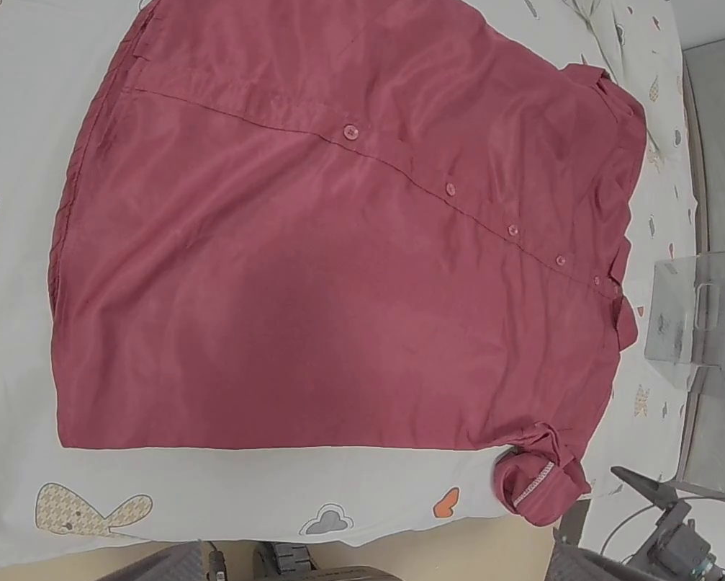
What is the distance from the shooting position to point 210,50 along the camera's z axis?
0.240 metres

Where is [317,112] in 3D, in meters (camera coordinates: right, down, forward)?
(-0.033, -0.133, 0.273)

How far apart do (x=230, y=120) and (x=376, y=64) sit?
0.139m

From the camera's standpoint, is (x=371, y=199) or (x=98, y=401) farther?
(x=371, y=199)

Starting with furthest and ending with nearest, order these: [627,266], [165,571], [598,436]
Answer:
[627,266] → [598,436] → [165,571]

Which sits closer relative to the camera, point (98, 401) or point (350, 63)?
point (98, 401)

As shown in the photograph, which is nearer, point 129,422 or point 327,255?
point 129,422

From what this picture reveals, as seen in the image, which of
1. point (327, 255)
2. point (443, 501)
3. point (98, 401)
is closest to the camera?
point (98, 401)

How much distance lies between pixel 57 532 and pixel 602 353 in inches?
24.07

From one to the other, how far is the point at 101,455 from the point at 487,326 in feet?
1.101

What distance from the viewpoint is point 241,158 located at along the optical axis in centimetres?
24.4

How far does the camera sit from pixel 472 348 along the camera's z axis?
1.115 ft

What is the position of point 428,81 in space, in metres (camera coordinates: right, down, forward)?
(0.058, -0.193, 0.327)

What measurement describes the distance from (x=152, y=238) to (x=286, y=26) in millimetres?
195

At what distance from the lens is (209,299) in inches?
9.07

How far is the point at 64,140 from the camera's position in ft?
0.628

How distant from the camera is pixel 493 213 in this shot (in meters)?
0.370

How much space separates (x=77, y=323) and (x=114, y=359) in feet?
0.099

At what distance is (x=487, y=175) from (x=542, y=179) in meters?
0.092

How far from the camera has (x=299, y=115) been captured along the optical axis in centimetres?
26.6

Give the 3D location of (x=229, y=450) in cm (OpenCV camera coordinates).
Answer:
(-9.1, 10.5, 22.8)

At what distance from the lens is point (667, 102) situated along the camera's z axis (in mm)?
623

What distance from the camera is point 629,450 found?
561 mm
